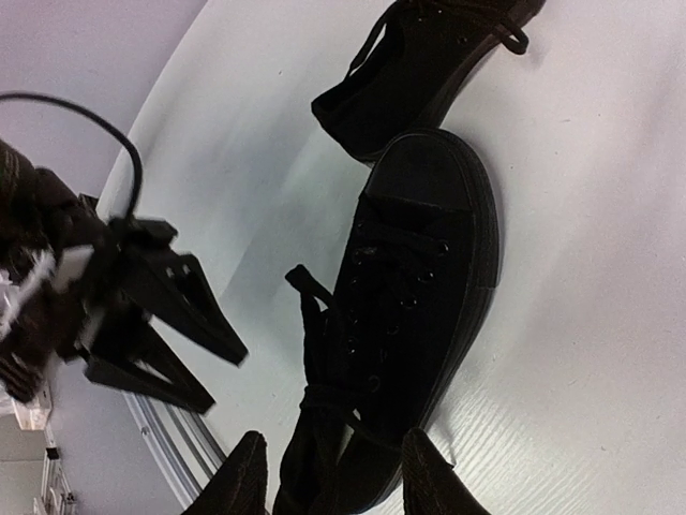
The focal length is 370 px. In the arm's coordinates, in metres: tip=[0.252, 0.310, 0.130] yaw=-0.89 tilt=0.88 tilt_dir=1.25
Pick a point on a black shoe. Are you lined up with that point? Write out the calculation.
Black shoe: at (401, 85)
Going straight down, the gripper lands at: (461, 389)
Error right in the image ≈ -0.003 m
Error up in the image ≈ 0.172 m
Image right, in the arm's axes = (cos(yaw), sin(yaw)) = (cos(-0.89), sin(-0.89)) = (0.629, -0.777)
Image up, in the arm's axes = (-sin(yaw), cos(yaw)) = (0.777, 0.629)
Move = error right × image right + error up × image up = -0.003 × (0.629, -0.777) + 0.172 × (0.777, 0.629) = (0.132, 0.111) m
Target = tip + move = (0.252, 0.310) + (0.132, 0.111) = (0.384, 0.421) m
Length of the move = √(0.132² + 0.111²) = 0.172 m
Lined up (within 0.02 m)? 0.172 ≥ 0.02, so no
